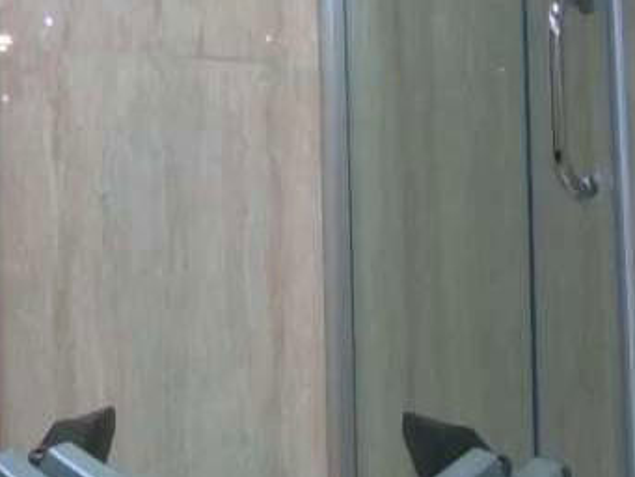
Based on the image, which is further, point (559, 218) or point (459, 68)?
point (459, 68)

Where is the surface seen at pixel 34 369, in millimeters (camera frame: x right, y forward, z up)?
(-384, 774, -134)

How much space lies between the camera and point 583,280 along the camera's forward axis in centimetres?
64.6

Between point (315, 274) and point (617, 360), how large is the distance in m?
0.438

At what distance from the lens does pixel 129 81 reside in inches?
32.44

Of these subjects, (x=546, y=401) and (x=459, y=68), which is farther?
(x=459, y=68)

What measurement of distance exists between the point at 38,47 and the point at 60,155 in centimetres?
11.4

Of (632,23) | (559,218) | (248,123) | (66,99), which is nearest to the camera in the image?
(559,218)

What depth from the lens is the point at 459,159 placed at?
31.58 inches

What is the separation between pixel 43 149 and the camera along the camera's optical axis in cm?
77.6

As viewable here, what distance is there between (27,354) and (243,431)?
32.3 centimetres

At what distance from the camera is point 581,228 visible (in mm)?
646

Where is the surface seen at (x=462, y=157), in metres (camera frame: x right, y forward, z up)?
(0.178, 0.795, 0.077)

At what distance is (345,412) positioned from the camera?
37.84 inches

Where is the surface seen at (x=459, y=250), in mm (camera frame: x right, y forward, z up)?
(174, 800, -11)

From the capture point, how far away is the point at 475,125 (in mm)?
776

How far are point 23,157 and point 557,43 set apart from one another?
2.128 feet

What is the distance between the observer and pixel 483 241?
0.761 m

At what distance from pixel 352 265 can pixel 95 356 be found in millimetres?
400

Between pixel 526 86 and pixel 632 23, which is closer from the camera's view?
pixel 526 86

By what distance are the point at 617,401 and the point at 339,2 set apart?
572 millimetres

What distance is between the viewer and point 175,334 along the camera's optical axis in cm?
85.6

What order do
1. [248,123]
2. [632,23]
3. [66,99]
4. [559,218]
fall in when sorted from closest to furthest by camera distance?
1. [559,218]
2. [66,99]
3. [248,123]
4. [632,23]
